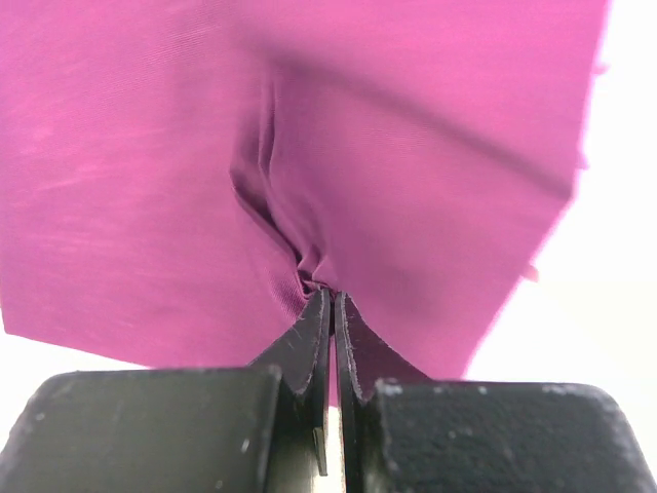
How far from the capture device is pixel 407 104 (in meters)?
0.175

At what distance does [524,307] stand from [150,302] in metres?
0.200

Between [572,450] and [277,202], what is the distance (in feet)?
0.562

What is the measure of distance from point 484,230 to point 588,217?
0.061 m

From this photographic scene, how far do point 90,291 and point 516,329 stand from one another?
229 millimetres

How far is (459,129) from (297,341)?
4.82 inches

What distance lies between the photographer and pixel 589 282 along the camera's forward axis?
209 millimetres

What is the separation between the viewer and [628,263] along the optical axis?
0.205 meters

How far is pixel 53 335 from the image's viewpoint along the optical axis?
0.220 m

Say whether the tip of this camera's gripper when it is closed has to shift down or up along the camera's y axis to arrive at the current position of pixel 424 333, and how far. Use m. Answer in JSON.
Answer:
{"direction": "down", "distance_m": 0.022}

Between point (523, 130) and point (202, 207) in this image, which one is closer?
point (523, 130)

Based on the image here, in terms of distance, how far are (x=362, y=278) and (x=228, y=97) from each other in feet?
0.345

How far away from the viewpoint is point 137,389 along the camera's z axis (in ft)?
0.108

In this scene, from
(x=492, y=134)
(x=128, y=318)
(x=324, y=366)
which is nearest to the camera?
(x=324, y=366)

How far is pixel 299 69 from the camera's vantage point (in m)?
0.180

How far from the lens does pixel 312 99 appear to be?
0.184 m

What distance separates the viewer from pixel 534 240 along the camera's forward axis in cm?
18.6

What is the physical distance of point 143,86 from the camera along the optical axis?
0.596ft

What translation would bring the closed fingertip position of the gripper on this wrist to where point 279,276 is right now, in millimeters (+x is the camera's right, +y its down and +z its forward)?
(-28, -6, 57)

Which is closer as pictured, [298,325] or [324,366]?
[324,366]

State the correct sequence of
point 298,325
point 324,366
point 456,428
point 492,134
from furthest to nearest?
1. point 492,134
2. point 298,325
3. point 324,366
4. point 456,428

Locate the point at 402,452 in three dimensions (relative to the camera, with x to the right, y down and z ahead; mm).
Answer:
(5, 15, 30)

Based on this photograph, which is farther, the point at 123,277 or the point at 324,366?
the point at 123,277

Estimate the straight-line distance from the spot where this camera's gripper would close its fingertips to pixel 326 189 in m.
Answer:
0.062

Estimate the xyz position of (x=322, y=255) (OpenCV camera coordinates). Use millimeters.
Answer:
(-7, 1, 197)

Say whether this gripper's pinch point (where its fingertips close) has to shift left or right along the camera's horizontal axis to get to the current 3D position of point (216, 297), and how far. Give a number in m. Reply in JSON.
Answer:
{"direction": "left", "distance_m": 0.063}

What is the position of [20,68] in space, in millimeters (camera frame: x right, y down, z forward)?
(-144, -84, 182)
